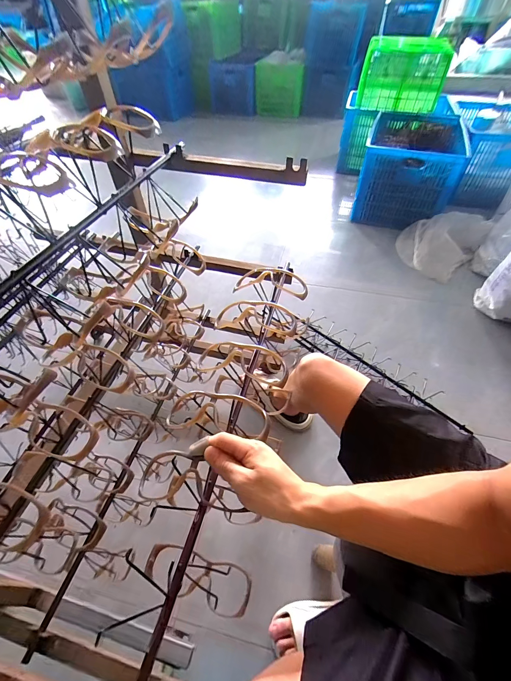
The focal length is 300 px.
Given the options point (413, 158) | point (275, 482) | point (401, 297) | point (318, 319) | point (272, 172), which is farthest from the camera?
point (413, 158)

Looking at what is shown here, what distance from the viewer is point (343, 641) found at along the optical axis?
38.0 centimetres

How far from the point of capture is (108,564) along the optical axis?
0.563 metres

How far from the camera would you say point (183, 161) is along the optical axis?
52.8cm

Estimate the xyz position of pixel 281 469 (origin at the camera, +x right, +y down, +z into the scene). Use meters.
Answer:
(0.028, 0.137, 0.319)

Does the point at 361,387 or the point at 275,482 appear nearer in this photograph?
the point at 275,482

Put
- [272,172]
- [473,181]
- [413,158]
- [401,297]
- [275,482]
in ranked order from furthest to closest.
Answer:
1. [473,181]
2. [413,158]
3. [401,297]
4. [272,172]
5. [275,482]

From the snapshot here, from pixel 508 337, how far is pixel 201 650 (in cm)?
130.9

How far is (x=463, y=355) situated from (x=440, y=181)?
3.026 feet

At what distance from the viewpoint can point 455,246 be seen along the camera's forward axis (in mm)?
1393

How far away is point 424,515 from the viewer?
29.5cm

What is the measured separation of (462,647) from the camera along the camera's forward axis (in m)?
0.310

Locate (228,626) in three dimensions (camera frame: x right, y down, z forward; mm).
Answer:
(-55, 577, 605)

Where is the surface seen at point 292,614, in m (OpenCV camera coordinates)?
(0.075, 0.553, 0.603)

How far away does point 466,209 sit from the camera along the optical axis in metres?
1.685

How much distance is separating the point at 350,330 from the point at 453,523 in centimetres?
83.2

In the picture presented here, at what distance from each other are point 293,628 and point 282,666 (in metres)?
0.251

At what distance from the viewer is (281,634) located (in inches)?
23.02

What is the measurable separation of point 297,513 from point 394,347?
905mm

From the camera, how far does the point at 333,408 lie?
0.493m

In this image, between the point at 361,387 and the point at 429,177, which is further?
the point at 429,177

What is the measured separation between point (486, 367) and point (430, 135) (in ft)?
5.230
